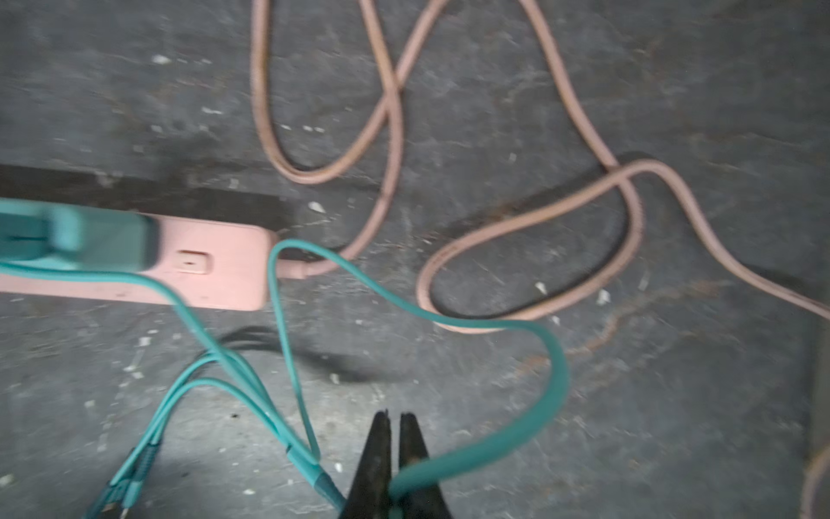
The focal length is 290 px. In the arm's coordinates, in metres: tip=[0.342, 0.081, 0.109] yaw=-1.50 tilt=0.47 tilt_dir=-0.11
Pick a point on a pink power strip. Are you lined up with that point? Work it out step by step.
Pink power strip: pixel (211, 265)
Going straight down, the gripper lands at: (401, 426)
Error right in the picture ~ -0.096 m
Error up in the picture ~ 0.047 m
Picture right, in the arm's axes = (cos(yaw), sin(yaw)) = (cos(-1.50), sin(-1.50)) = (0.071, -0.997)
Picture up, in the arm's axes = (-sin(yaw), cos(yaw)) = (0.997, 0.071)
Move = error right * picture right + error up * picture up = -0.096 * (0.071, -0.997) + 0.047 * (0.997, 0.071) = (0.040, 0.099) m
Goal = tip + move = (0.342, 0.081) + (0.040, 0.099) = (0.382, 0.180) m
Distance to move = sqrt(0.040**2 + 0.099**2) = 0.107 m
Lined up (within 0.02 m)? 0.107 >= 0.02, so no
